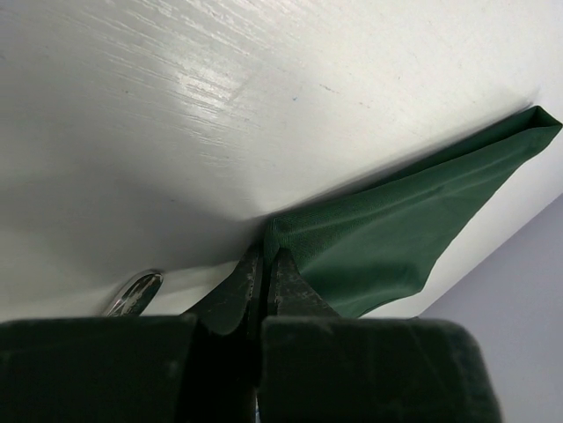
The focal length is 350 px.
What is the distance between the camera and pixel <512, 366> (centimeters)?

Approximately 65.2 cm

Between pixel <250, 175> and pixel <307, 50>, which is nearer the lens?

Pixel <307, 50>

Tell me how far it is between pixel <305, 48> and pixel <522, 307>. (in centimeters)

Approximately 73.7 cm

Let me know the depth of pixel <392, 234>. (in centimeters)

Approximately 20.6 cm

How far into the scene is pixel <522, 307>, counting from the camera (centimeters)?

Approximately 63.8 cm

How far is pixel <183, 35> from me, looking through this camera (centimeters)?

Approximately 7.0 cm

Tell me the distance between pixel <392, 234> and pixel <183, 35>. (in centimeters)

Approximately 16.8 cm

Depth to pixel <305, 48>, please. (in centimeters)

Approximately 8.9 cm

